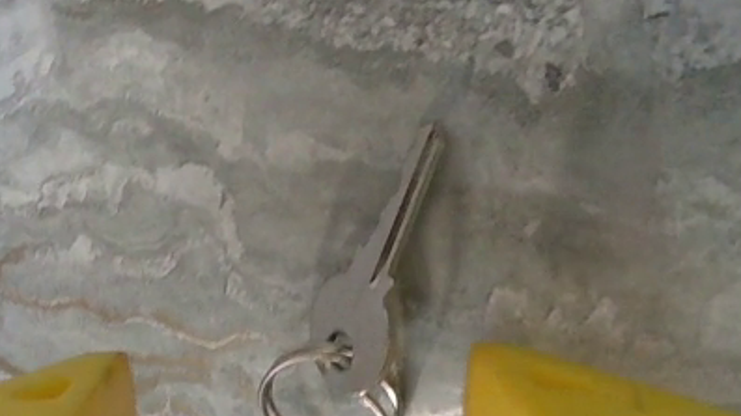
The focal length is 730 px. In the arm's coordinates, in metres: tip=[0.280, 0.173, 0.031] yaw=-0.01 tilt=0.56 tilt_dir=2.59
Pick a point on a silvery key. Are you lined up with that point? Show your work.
Silvery key: pixel (377, 267)
Going straight down, the gripper lands at: (350, 335)
Error right in the picture ~ 0.004 m
Error up in the picture ~ 0.011 m
Picture right, in the arm's axes = (cos(yaw), sin(yaw)) = (cos(-0.01), sin(-0.01)) = (1.000, -0.010)
Picture up, in the arm's axes = (-sin(yaw), cos(yaw)) = (0.010, 1.000)
Move = error right * picture right + error up * picture up = 0.004 * (1.000, -0.010) + 0.011 * (0.010, 1.000) = (0.004, 0.011) m
New position = tip + move = (0.280, 0.173) + (0.004, 0.011) = (0.284, 0.184) m
Distance to move = sqrt(0.004**2 + 0.011**2) = 0.012 m
Lined up (within 0.02 m)? 0.012 < 0.02, so yes
